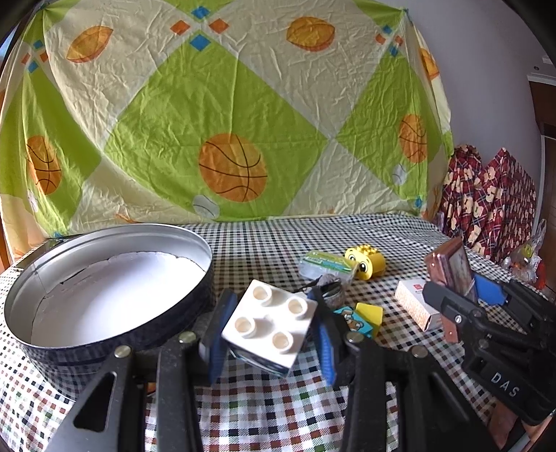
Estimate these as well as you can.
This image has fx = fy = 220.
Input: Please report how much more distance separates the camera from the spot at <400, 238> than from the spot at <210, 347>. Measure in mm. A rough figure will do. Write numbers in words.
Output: Three hundred ninety-five millimetres
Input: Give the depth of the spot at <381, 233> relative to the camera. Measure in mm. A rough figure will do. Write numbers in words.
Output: Four hundred eighty-eight millimetres
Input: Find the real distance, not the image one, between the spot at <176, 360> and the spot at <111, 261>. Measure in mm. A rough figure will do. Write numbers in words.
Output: Three hundred twenty-six millimetres
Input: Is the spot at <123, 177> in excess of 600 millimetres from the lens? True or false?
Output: False
